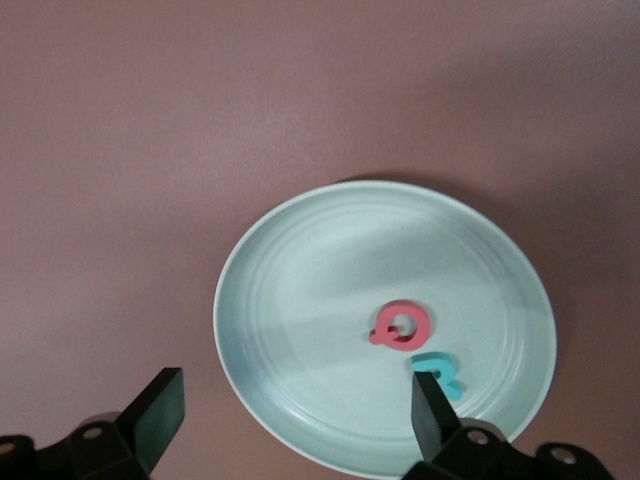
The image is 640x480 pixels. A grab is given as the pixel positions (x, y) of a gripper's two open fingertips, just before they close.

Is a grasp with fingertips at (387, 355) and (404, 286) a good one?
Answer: Yes

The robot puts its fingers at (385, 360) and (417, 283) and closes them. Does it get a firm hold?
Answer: Yes

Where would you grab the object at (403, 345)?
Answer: [[353, 318], [448, 328]]

